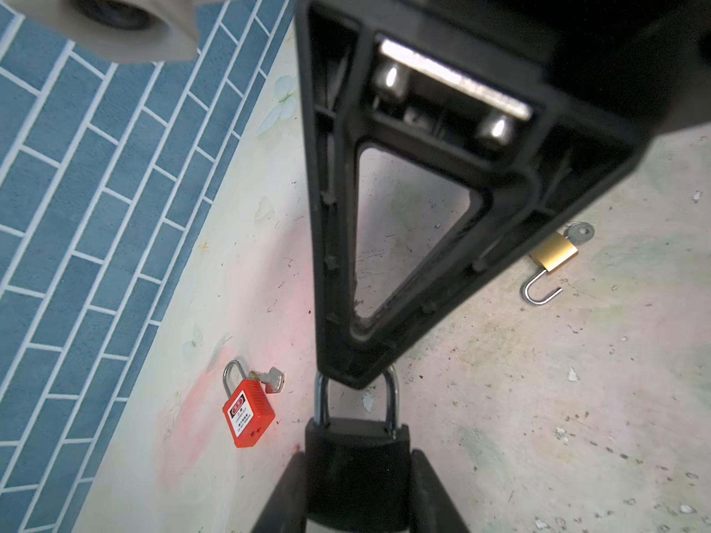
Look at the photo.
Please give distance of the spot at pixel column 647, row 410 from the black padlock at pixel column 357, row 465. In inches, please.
About 6.4 in.

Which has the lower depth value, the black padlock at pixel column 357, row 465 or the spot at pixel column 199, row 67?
The black padlock at pixel column 357, row 465.

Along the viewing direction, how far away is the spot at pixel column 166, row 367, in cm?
About 42.0 cm.

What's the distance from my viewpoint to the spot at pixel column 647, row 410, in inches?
About 5.8 in.

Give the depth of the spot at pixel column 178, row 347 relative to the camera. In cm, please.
About 41.9 cm.

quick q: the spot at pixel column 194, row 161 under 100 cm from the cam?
Yes.

